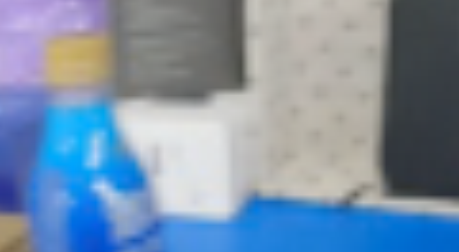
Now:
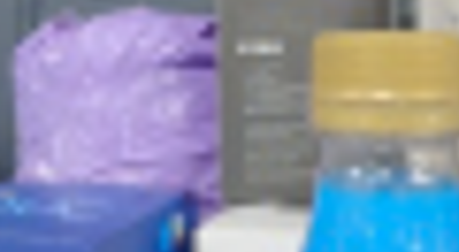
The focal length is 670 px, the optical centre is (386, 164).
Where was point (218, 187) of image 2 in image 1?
[110, 86]
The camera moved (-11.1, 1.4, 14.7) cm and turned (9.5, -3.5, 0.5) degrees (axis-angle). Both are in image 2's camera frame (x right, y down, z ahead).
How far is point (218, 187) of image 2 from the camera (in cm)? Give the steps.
Same point in image 1: (110, 86)
Lens distortion: too large to triangulate
Estimated depth: about 54.9 cm
